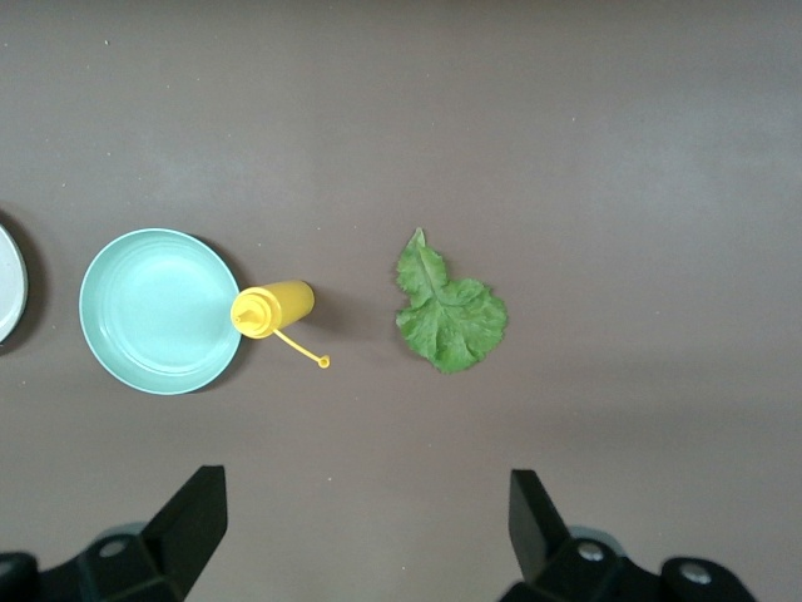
the yellow squeeze bottle vertical displacement from TCP boresight, wrist camera:
up: 2.0 cm
gripper tip distance to the green lettuce leaf:
41.4 cm
the yellow squeeze bottle side relative to gripper (left/right):
left
